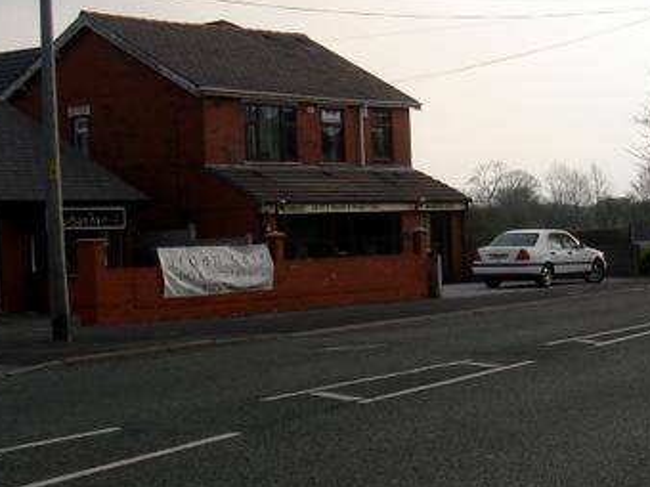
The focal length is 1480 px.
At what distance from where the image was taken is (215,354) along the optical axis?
2217 centimetres

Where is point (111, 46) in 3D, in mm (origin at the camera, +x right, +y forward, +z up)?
(-6017, 43193, 5602)

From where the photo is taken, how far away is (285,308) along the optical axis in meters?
33.3

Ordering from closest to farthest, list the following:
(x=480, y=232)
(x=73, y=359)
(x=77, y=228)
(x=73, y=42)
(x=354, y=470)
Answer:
1. (x=354, y=470)
2. (x=73, y=359)
3. (x=77, y=228)
4. (x=73, y=42)
5. (x=480, y=232)

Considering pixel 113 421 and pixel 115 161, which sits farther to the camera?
pixel 115 161

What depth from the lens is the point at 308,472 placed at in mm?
10321

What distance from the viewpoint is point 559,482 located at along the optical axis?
31.2 feet

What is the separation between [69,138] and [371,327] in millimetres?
19681

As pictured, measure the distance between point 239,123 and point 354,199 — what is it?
383 cm

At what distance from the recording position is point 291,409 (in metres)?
14.2

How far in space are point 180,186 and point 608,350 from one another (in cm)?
2348

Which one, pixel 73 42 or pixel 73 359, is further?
pixel 73 42

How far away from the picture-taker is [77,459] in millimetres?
11470

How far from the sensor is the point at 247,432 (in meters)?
12.6

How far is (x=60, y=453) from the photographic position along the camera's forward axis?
11.8 meters

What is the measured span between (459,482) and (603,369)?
762 centimetres

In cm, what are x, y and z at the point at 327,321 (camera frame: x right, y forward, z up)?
(6, 2840, -150)

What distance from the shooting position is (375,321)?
28.3 meters

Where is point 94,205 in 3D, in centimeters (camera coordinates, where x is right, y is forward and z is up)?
(-576, 3816, 95)

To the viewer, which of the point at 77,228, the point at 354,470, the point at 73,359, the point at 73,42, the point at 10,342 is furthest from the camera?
the point at 73,42

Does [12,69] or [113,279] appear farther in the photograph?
[12,69]

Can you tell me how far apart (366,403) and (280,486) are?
466cm

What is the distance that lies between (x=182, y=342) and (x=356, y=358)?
15.4ft
